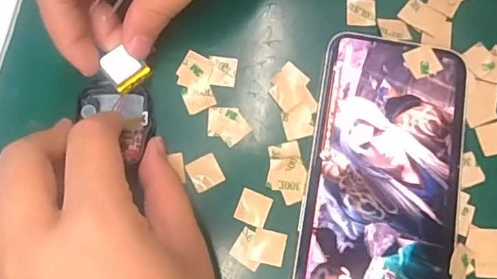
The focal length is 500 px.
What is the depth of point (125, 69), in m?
0.243
